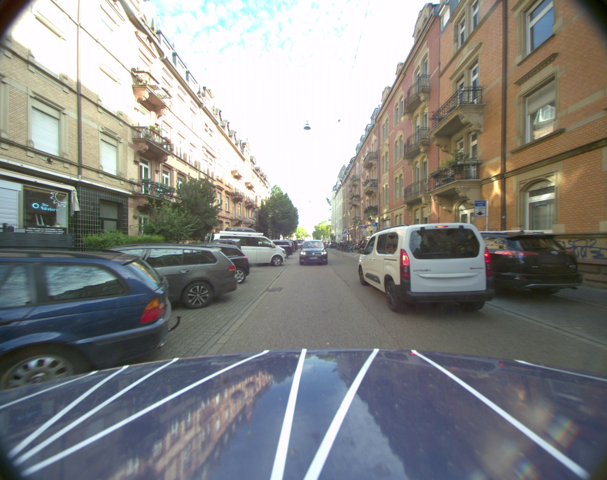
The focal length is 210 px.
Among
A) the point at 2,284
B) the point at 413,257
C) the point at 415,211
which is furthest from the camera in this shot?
the point at 415,211

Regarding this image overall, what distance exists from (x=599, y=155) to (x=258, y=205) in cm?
4595

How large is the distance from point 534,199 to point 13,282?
13.6 m

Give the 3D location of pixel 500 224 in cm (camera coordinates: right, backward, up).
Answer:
(834, -908, 76)

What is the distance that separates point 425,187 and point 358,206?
21912mm

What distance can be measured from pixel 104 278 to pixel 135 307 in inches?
18.3

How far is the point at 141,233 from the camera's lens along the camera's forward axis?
1515cm

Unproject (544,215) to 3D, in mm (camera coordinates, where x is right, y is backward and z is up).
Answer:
(9055, -8054, 1007)

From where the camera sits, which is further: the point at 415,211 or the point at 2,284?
the point at 415,211

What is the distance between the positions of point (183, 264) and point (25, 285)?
285cm

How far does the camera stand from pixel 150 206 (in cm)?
1325

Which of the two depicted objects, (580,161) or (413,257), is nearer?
(413,257)

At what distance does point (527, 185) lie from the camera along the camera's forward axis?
26.4 ft

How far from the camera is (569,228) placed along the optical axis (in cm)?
675

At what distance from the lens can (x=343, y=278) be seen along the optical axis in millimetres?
9369

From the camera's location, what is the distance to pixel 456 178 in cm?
1037

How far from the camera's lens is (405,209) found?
18.4m

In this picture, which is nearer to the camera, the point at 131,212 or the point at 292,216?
the point at 131,212

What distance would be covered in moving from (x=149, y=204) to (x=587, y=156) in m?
21.6

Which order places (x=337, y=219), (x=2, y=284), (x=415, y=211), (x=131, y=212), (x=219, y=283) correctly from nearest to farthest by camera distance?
(x=2, y=284) < (x=219, y=283) < (x=131, y=212) < (x=415, y=211) < (x=337, y=219)

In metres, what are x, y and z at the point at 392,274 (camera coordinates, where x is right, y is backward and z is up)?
(1.78, -4.33, -0.64)

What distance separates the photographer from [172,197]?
16.4 metres

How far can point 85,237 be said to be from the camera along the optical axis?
11.1m
